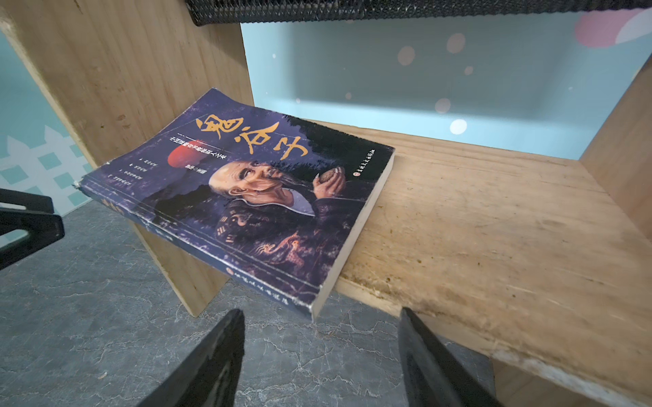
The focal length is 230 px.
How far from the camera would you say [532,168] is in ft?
0.658

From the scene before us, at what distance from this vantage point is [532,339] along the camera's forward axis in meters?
0.098

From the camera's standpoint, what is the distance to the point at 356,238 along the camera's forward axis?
139 millimetres

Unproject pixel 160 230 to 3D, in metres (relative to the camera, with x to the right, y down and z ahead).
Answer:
(-0.095, 0.020, 0.135)

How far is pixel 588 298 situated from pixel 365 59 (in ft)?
1.081

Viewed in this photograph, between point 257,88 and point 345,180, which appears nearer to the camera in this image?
point 345,180

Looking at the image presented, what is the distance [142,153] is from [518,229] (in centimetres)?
28.4

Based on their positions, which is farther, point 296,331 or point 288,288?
point 296,331

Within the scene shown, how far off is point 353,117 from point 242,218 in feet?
0.985

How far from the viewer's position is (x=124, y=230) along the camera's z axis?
1.517ft

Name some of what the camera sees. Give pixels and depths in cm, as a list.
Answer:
- purple book (247, 197): 15.3 cm

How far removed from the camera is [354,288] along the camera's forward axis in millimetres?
120

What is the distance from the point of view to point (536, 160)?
0.692ft

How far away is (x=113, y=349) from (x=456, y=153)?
1.531 ft

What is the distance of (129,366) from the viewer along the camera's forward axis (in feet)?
0.918

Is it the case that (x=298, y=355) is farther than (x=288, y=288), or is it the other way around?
(x=298, y=355)

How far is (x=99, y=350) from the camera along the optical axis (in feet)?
0.964

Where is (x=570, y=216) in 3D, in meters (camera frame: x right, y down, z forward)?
(0.170, 0.014, 0.154)
